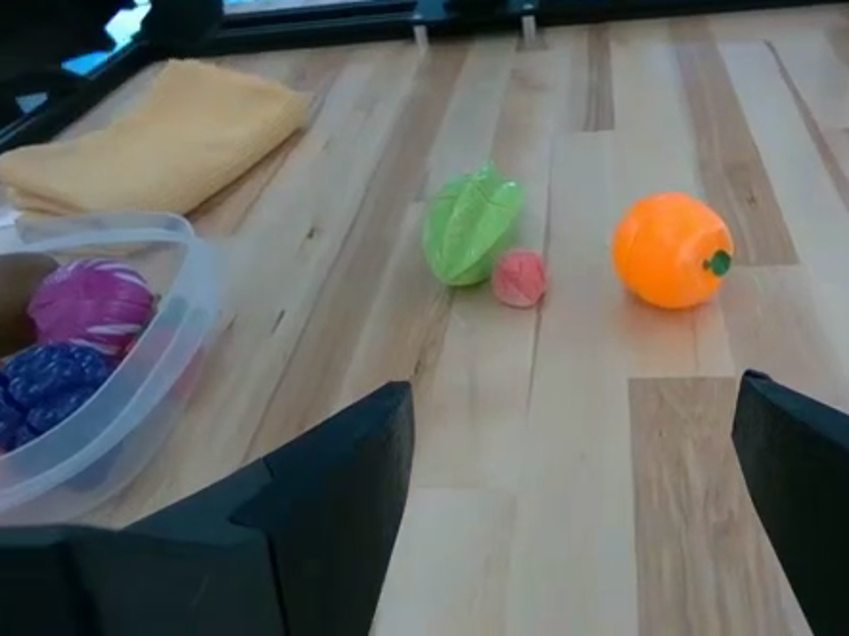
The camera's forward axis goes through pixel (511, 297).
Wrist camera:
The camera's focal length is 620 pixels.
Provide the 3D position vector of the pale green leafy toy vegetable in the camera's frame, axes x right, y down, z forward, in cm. -1.8, -5.2, 33.3
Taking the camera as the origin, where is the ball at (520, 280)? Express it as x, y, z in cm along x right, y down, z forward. 0.4, -0.9, 31.5
